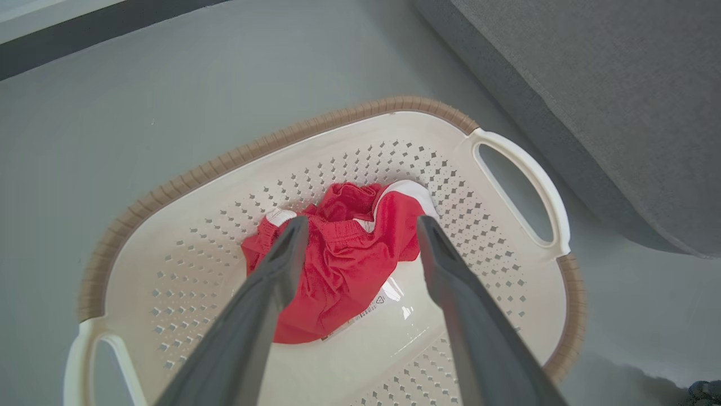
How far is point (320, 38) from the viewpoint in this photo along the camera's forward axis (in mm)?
391

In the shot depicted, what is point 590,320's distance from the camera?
0.343 metres

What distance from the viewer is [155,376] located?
162mm

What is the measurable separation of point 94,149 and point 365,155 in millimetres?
312

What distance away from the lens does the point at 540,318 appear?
18.9 centimetres

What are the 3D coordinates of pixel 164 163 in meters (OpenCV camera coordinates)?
(-0.228, -0.059, 0.303)

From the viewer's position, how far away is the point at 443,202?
0.269 m

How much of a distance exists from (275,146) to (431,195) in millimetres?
159

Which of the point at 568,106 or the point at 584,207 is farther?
the point at 584,207

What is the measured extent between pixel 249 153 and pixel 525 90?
290 millimetres

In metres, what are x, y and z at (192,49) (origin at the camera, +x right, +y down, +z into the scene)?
(-0.228, -0.222, 0.348)

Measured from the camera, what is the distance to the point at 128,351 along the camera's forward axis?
0.152m

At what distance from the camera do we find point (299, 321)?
0.761ft

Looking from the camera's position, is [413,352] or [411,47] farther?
[411,47]

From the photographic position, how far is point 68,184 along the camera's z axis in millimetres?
276

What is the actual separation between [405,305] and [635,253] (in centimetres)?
36.1

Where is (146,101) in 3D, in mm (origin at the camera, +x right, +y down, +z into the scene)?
(-265, -139, 318)

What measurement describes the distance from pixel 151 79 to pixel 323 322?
364 millimetres

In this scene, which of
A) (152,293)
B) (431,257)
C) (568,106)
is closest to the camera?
(431,257)

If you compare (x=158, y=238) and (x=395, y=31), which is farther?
(x=395, y=31)

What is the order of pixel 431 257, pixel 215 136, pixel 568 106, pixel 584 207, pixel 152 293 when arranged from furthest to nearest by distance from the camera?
pixel 584 207
pixel 215 136
pixel 568 106
pixel 152 293
pixel 431 257

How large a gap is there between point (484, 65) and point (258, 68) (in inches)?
11.39

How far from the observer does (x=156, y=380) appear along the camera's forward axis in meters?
0.161
